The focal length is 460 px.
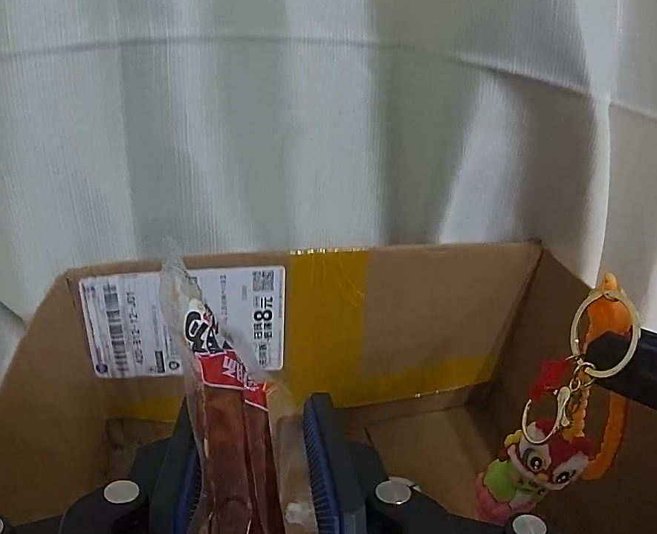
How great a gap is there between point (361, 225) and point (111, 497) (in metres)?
0.265

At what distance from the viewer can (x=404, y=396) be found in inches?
13.71

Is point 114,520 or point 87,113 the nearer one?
point 114,520

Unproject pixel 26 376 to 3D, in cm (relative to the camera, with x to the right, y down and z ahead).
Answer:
(-13.9, 5.1, 17.4)

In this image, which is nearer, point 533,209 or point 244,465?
point 244,465

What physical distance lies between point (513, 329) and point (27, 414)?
34.1 centimetres

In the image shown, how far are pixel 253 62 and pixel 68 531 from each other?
23.6 centimetres

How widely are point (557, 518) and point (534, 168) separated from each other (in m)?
0.251

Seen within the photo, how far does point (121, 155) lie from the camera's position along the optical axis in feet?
0.713

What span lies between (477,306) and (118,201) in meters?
0.256

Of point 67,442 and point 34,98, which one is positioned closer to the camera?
point 34,98

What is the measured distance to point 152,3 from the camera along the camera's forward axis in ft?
0.610

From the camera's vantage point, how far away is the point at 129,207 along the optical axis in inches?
9.28

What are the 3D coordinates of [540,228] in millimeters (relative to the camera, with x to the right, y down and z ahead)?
(155, -28, 306)

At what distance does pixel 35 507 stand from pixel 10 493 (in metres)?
0.027

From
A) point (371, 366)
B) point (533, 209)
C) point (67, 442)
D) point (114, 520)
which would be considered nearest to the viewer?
point (114, 520)

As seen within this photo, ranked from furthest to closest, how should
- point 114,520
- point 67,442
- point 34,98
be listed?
point 67,442, point 34,98, point 114,520

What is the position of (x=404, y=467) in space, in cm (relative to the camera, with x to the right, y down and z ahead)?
(6.3, 15.3, 32.8)

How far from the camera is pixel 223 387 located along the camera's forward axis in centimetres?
10.0

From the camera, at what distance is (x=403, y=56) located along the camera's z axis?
0.263 metres

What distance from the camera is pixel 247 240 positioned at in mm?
285

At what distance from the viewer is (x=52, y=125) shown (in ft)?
0.618

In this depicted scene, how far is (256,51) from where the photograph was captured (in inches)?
9.10
